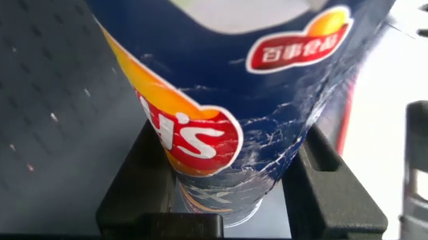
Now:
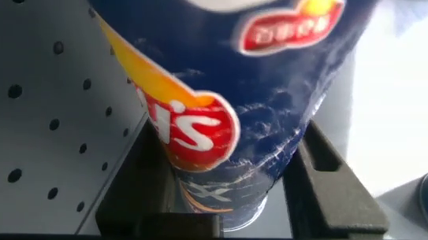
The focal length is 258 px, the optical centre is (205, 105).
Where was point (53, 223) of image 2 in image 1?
[54, 88]
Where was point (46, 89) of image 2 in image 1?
[70, 24]
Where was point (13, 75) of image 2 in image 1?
[61, 13]
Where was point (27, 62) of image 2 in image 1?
[67, 11]
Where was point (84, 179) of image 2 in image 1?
[73, 77]
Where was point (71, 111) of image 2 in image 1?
[77, 39]
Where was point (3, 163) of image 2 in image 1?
[47, 44]
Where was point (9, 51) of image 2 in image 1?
[63, 4]
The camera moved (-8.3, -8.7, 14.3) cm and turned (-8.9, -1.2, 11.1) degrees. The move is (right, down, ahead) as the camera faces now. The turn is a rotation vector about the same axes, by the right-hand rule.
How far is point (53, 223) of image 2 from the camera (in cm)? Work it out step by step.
Same point in image 1: (54, 88)
Lens distortion: small
Without the rotation = (54, 88) rotated by (8.9, 1.2, -11.1) degrees = (55, 77)
Parallax in y = 77 − 223 = -146 px
Pixels from centre = 77 − 105 = -28 px
Depth = (focal length × move down − pixels from centre × move ahead) ÷ parallax = (258 × (-8.7) − (-28) × 14.3) ÷ (-146) = (-2244.6 − (-400.4)) ÷ (-146) = -1844.2 ÷ (-146) = 12.6 cm
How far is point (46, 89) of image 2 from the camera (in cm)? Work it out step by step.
Same point in image 1: (70, 24)
Lens distortion: small
Without the rotation = (70, 24) rotated by (8.9, 1.2, -11.1) degrees = (52, 8)
Parallax in y = 8 − 89 = -81 px
Pixels from centre = 8 − 105 = -97 px
Depth = (focal length × move down − pixels from centre × move ahead) ÷ parallax = (258 × (-8.7) − (-97) × 14.3) ÷ (-81) = (-2244.6 − (-1387.1)) ÷ (-81) = -857.5 ÷ (-81) = 10.6 cm
